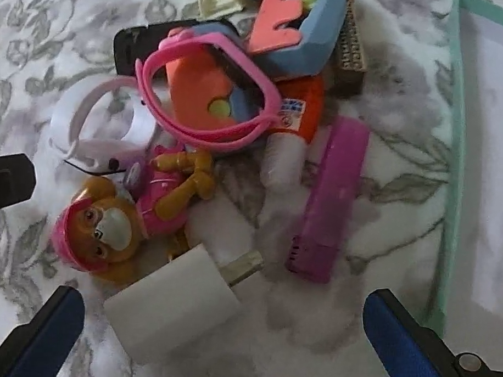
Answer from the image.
The toy at [317, 245] appears at a camera distance of 13.7 cm.
The toy at [317, 245] is roughly 2.0 cm across.
